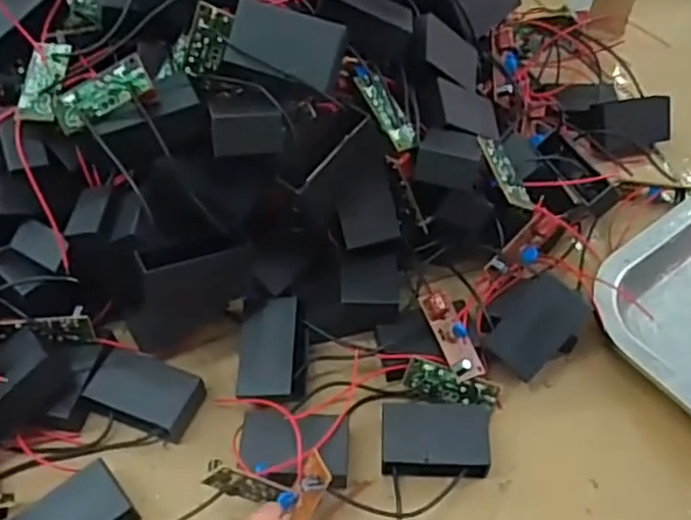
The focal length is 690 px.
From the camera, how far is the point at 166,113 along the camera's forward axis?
30.5 centimetres

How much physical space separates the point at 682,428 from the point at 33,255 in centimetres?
31.1

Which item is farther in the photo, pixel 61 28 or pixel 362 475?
pixel 61 28

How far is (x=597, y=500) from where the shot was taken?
303 mm

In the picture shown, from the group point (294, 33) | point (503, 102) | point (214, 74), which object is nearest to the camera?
point (294, 33)

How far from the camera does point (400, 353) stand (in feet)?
1.07

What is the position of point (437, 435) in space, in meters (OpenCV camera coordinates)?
(0.042, 0.079, 0.311)

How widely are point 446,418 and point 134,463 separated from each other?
0.475ft

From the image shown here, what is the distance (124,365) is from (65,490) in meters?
0.06

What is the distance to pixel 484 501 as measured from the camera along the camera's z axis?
0.30 metres

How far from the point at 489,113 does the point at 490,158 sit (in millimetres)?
73

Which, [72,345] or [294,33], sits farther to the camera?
[72,345]

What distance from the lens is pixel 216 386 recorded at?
0.34 meters

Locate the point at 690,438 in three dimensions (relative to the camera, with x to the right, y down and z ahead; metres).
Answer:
(0.161, 0.083, 0.316)

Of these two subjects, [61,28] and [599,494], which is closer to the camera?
[599,494]

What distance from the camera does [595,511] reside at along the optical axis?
30.0 cm

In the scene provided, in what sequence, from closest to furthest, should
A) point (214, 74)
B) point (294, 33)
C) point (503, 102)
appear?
point (294, 33)
point (214, 74)
point (503, 102)

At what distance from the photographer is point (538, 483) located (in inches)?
12.15

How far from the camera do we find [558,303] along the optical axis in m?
0.32

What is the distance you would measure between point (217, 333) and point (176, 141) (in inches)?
4.06

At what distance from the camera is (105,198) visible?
312 millimetres

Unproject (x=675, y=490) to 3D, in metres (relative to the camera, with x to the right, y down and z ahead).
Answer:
(0.146, 0.101, 0.299)

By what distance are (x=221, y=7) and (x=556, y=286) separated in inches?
7.81
